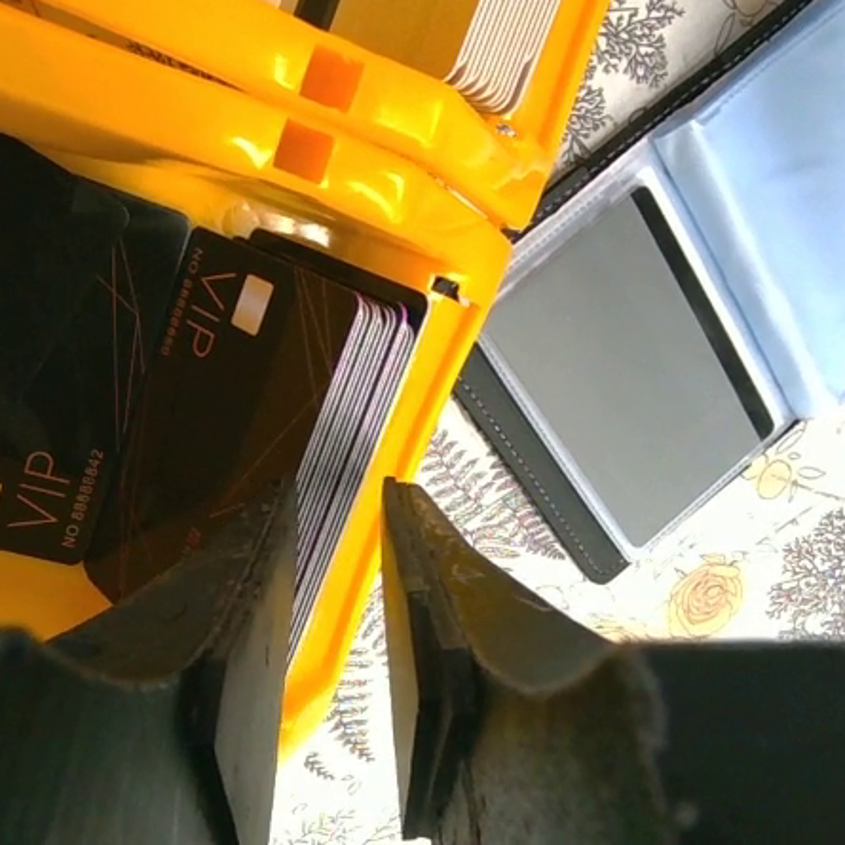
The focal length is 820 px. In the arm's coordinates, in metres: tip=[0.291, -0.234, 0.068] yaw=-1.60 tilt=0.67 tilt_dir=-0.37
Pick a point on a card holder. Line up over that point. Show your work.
Card holder: at (768, 236)
Going straight down, the gripper lands at: (343, 500)
Offset right in the picture: about 0.124 m
Offset up in the picture: about 0.044 m
Picture right, in the arm's axes = (cos(yaw), sin(yaw)) = (cos(-1.60), sin(-1.60)) = (-0.029, -1.000)
Picture up, in the arm's axes = (-sin(yaw), cos(yaw)) = (1.000, -0.029)
Move = offset right * picture right + offset up * picture up = 0.124 * (-0.029, -1.000) + 0.044 * (1.000, -0.029) = (0.040, -0.125) m
Goal = tip + move = (0.291, -0.234) + (0.040, -0.125) = (0.331, -0.359) m
Length of the move = sqrt(0.040^2 + (-0.125)^2) = 0.131 m
Lined up before the move (within 0.02 m)? 0.131 >= 0.02, so no
